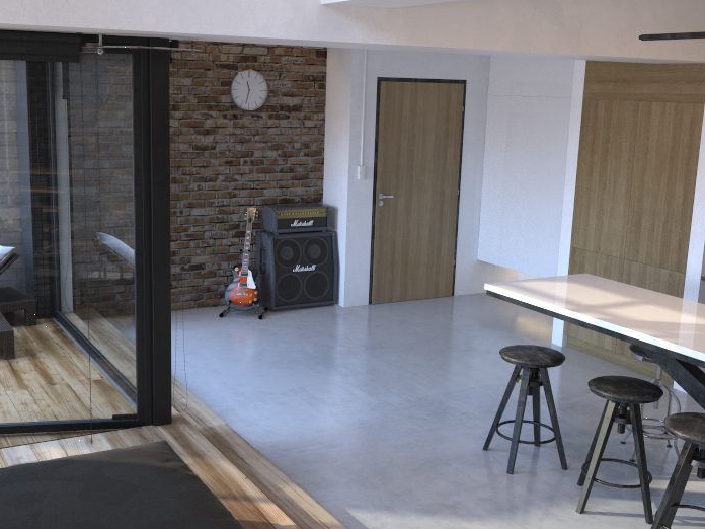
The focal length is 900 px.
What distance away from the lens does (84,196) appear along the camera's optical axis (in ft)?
14.3

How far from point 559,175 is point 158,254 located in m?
4.50

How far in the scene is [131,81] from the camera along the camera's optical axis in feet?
14.8

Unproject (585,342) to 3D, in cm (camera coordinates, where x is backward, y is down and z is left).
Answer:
(-725, 62, -186)

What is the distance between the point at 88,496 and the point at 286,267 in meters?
5.09

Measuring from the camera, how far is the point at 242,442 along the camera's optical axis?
4.93m

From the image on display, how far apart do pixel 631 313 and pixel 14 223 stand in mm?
3232

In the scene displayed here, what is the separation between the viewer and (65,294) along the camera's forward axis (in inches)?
183

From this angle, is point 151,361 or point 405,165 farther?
point 405,165

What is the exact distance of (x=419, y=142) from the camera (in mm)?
8532

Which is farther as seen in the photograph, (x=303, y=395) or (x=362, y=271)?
(x=362, y=271)

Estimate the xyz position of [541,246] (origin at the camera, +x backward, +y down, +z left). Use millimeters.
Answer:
(-8336, -163, -1735)

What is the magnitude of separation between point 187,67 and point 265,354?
265 centimetres

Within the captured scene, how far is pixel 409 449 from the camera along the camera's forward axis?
5183 mm

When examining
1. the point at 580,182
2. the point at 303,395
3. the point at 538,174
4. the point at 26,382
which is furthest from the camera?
the point at 538,174

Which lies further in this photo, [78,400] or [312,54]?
[312,54]

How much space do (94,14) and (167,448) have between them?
1.86 m

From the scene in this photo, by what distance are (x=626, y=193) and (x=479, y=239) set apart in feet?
8.27

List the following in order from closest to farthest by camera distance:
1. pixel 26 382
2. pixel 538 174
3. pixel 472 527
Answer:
pixel 472 527, pixel 26 382, pixel 538 174

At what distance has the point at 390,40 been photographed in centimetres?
456

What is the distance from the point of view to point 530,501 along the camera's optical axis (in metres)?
4.59

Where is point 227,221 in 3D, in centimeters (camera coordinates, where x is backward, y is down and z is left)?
(-818, -39, 115)

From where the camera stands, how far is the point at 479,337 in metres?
7.58
